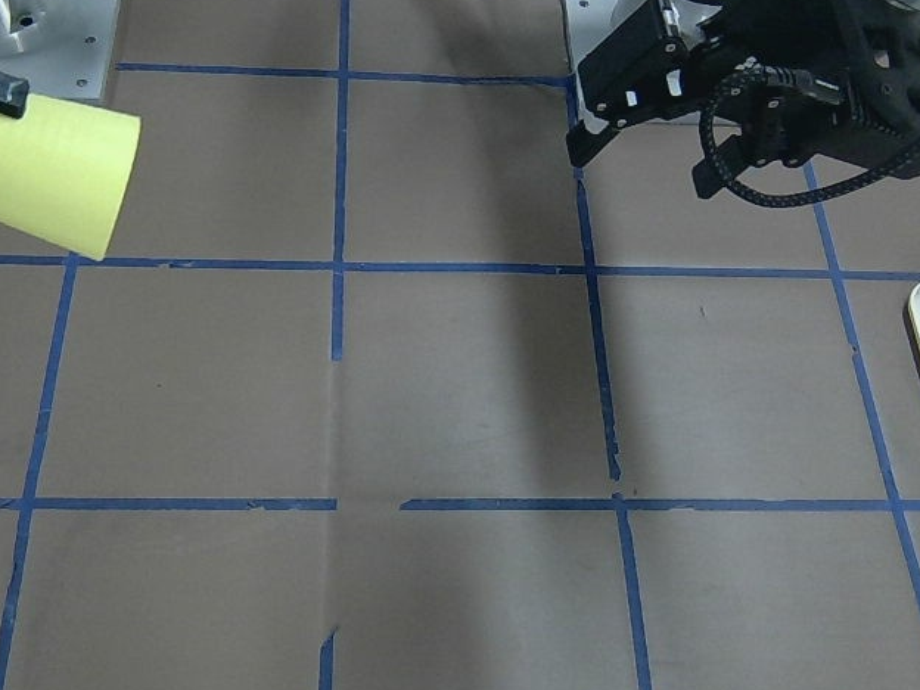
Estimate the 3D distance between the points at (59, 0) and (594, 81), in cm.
78.0
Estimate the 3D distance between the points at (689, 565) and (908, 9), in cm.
51.3
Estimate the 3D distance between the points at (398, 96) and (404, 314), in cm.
27.1
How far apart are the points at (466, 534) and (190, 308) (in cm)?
32.7
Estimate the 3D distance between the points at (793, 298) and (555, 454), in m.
0.294
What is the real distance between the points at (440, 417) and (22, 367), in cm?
36.9
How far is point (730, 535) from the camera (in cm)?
85.4
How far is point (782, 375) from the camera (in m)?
0.936
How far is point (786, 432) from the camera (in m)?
0.902
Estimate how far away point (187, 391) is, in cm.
89.9
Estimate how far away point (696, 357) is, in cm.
93.9
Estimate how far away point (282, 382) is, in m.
0.906
